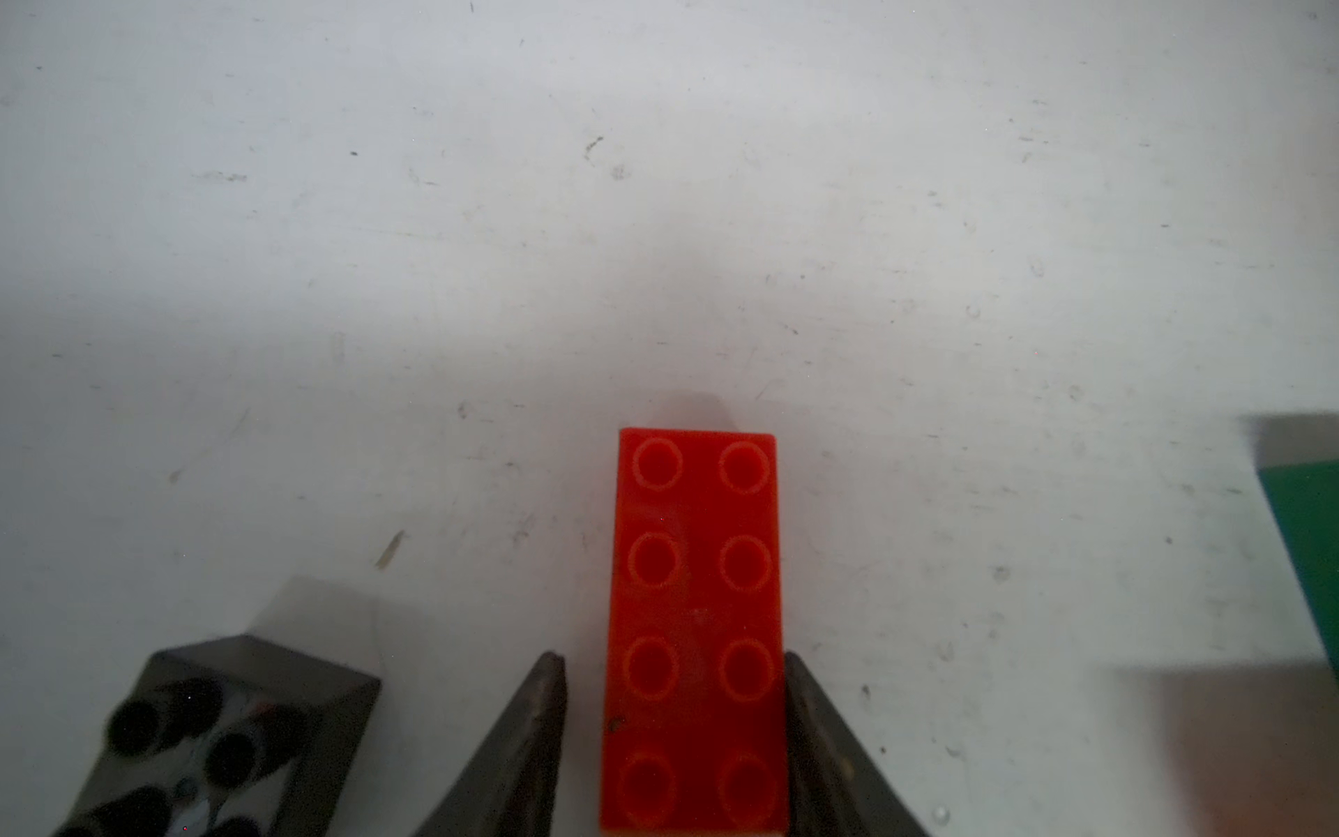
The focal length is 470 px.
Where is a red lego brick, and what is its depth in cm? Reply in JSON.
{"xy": [694, 687], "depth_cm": 8.0}
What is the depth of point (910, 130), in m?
0.14
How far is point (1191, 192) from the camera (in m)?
0.14
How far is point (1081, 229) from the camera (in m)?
0.14
